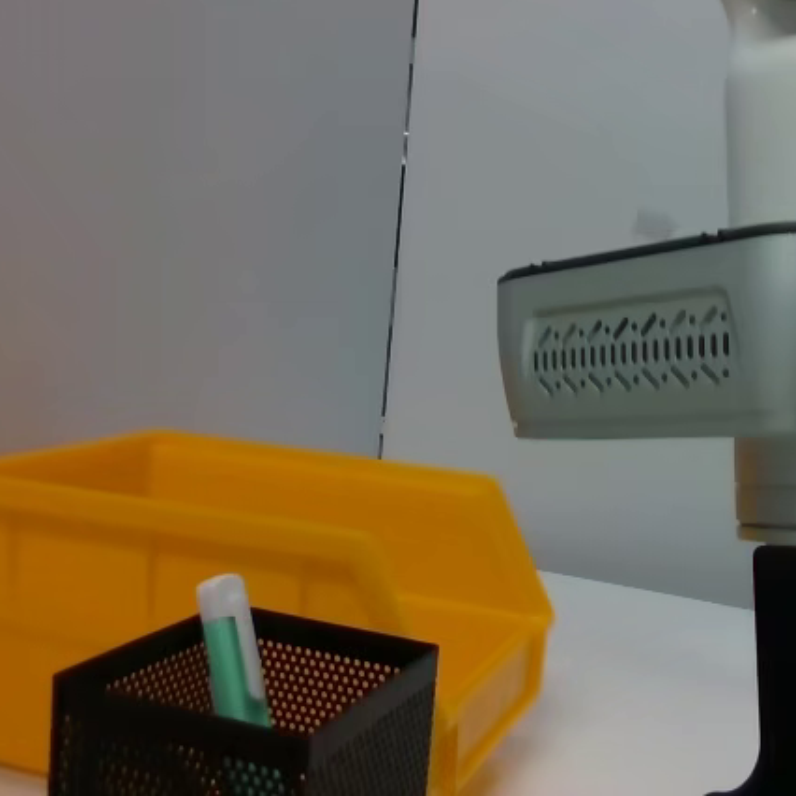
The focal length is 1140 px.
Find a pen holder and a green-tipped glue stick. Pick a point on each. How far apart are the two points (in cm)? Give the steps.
Pen holder: pixel (337, 722), depth: about 27.0 cm
Green-tipped glue stick: pixel (232, 649), depth: about 32.3 cm
Gap across the image: about 4.0 cm
Depth gap = 32.3 - 27.0 = 5.3 cm
Straight-line distance = sqrt(gap across the image^2 + depth gap^2) = sqrt(4.0^2 + 5.3^2) = 6.6 cm
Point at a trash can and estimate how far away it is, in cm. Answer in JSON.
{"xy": [262, 537], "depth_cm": 41.2}
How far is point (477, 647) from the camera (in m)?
0.523
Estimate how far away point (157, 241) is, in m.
0.633
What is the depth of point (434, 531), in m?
0.534
